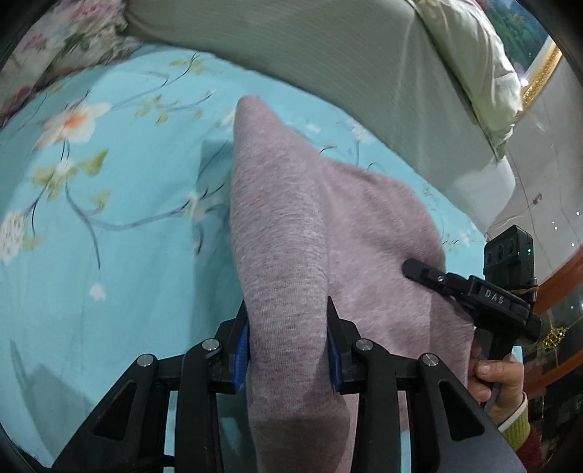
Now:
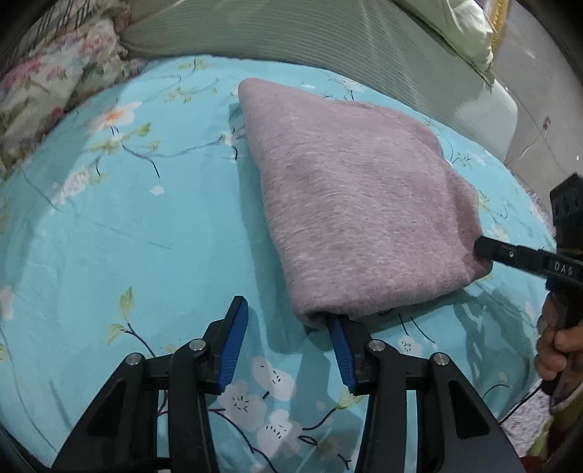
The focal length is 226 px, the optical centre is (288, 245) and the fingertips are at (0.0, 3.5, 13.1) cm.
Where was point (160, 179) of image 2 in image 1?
[101, 272]
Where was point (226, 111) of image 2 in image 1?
[199, 157]
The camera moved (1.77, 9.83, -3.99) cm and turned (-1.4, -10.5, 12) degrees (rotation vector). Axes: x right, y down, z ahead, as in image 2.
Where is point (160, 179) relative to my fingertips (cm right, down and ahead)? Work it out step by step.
In image 1: (101, 272)
Lens distortion: too large to triangulate
Estimated depth: about 17.3 cm
Right of the camera: about -11.4 cm
Down from the camera: about -5.9 cm
From the fingertips = (right, down, depth) - fingertips = (-11.4, -5.9, 17.3) - (0.0, 3.5, 13.1) = (-11.4, -9.4, 4.2) cm
Between the fingers? no
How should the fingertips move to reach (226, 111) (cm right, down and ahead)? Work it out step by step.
In image 1: (199, 157)
Lens distortion: too large to triangulate
Estimated depth: about 25.9 cm
Right of the camera: about -8.4 cm
Down from the camera: about -18.1 cm
From the fingertips = (right, down, depth) - fingertips = (-8.4, -18.1, 25.9) - (0.0, 3.5, 13.1) = (-8.4, -21.6, 12.8) cm
Between the fingers? no
